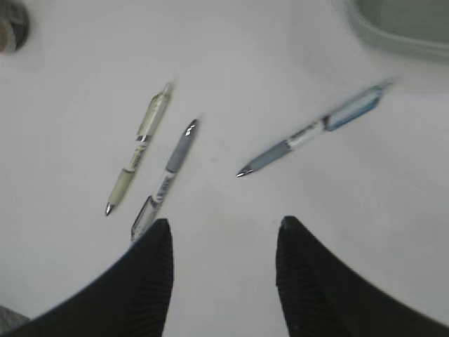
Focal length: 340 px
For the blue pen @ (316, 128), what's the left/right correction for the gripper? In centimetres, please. My estimate is 8.3 cm right.
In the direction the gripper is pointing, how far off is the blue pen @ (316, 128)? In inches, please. Roughly 6.9 in.
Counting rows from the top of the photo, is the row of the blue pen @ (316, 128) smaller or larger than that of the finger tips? The row number is smaller for the blue pen @ (316, 128).
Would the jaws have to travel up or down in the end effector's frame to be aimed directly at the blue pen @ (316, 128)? Move down.
